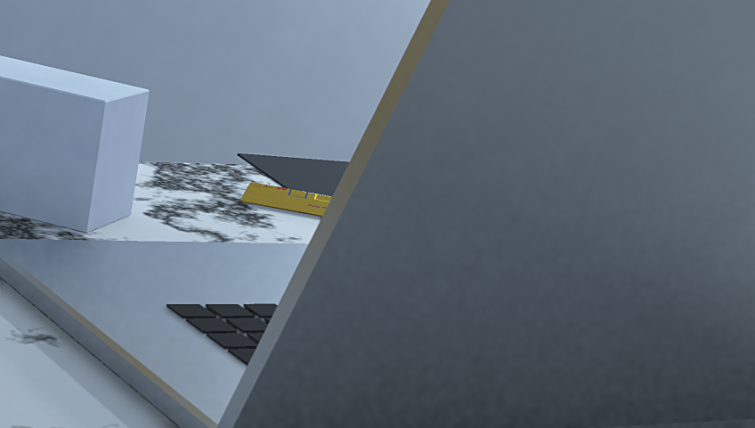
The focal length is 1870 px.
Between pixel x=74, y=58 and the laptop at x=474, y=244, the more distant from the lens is pixel x=74, y=58.
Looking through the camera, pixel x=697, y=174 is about 0.67 meters away.
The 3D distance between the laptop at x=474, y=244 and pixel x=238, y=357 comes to 0.15 meters.
